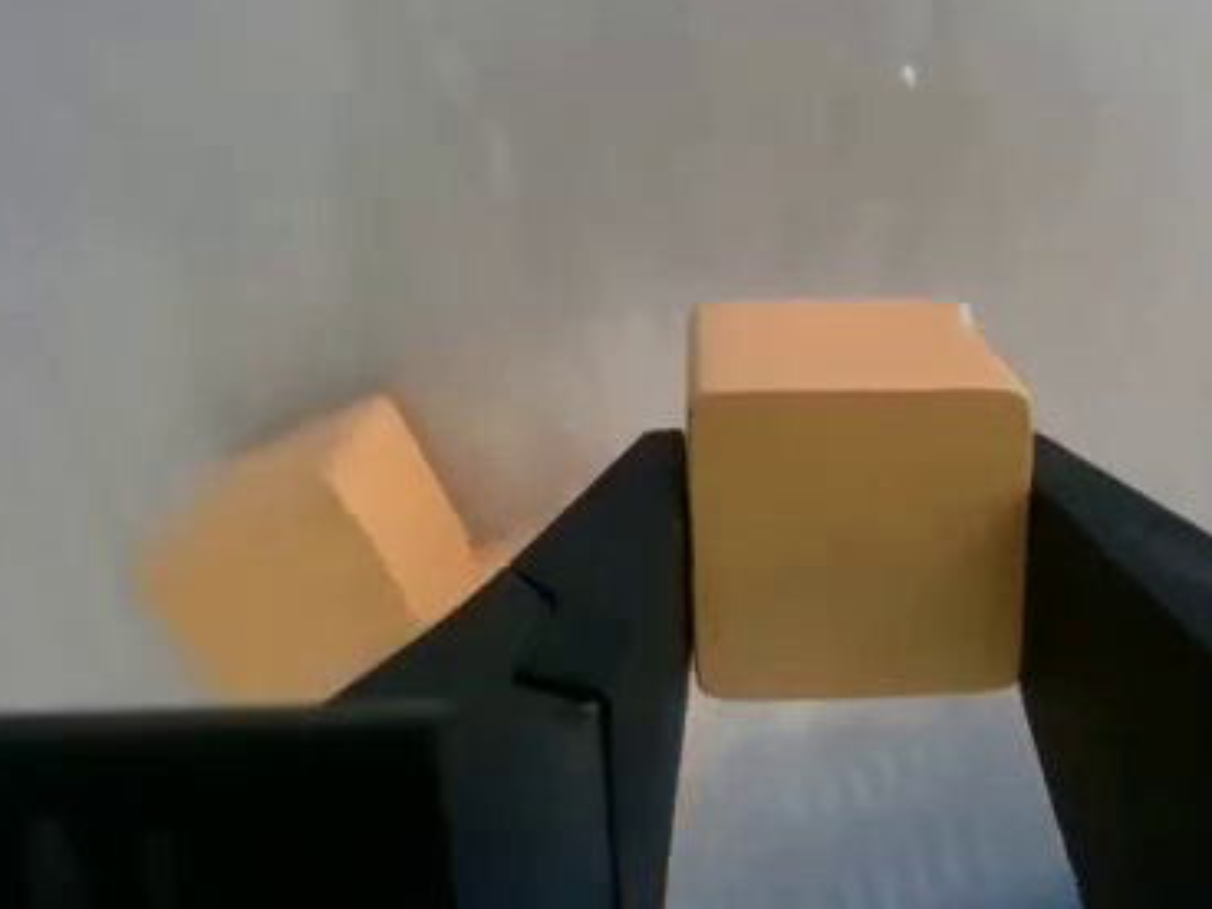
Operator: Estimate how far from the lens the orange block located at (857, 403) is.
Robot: ~8.5 cm.
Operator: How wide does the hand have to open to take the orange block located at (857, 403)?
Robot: ~2.7 cm.
